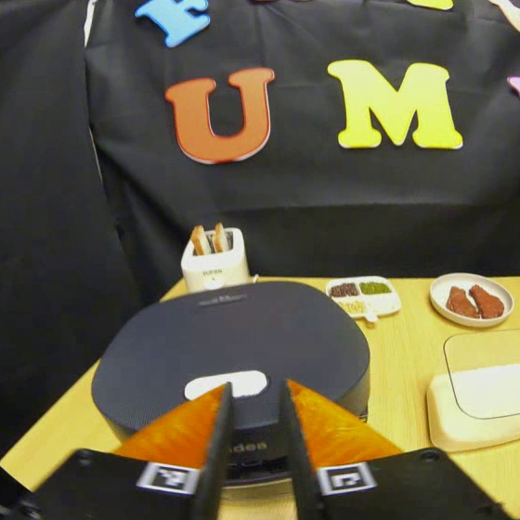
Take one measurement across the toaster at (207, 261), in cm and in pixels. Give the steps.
Physical span ≈ 12.8 cm
Endpoints: (181, 267), (245, 253)
Span in the image = √((245 − 181)² + (267 − 253)²) = 66 px
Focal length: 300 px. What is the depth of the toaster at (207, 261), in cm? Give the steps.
Depth = focal length × physical span / span in the image = 300 × 12.8 / 66 = 58.2 cm
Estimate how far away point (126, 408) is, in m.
0.16
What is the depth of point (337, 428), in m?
0.10
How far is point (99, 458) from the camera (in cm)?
6.1
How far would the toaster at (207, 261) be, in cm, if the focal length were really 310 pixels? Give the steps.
Depth = focal length × physical span / span in the image = 310 × 12.8 / 66 = 60.1 cm
